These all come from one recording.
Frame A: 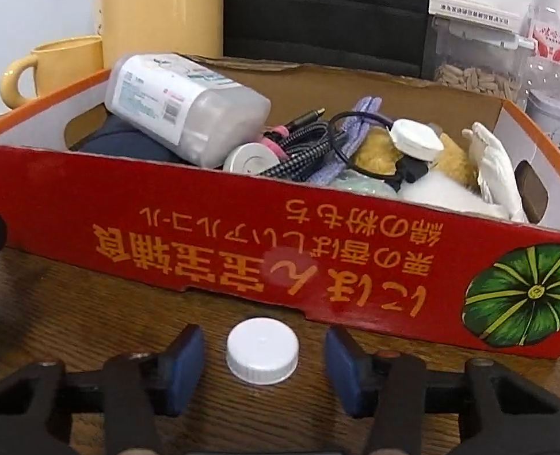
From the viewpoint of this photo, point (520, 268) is 15.0 cm away.
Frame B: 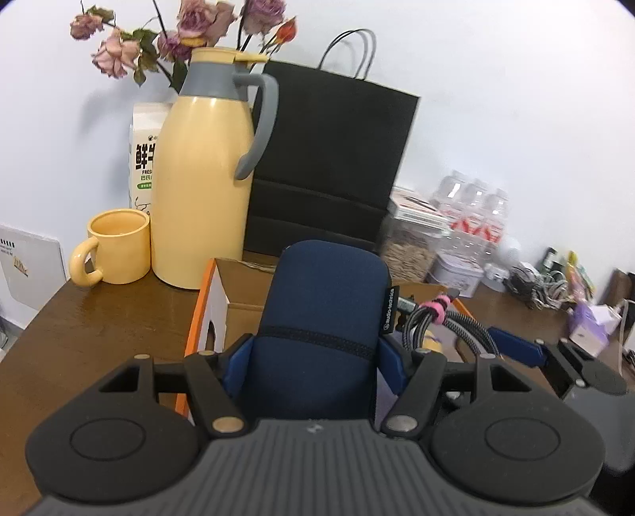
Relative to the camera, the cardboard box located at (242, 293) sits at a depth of 36.6 cm.
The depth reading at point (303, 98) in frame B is 41.3 cm.
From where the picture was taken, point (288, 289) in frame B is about 15.1 cm away.
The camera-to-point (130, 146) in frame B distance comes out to 36.3 cm.
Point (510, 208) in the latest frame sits 60.6 cm from the camera.
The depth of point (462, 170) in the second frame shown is 56.7 cm.
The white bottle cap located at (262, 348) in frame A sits 16.5 cm from the camera.
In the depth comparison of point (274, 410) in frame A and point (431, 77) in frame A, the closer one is point (274, 410) in frame A.
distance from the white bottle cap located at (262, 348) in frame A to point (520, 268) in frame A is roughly 10.8 cm
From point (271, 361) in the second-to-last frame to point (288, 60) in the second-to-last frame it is 43.0 cm.
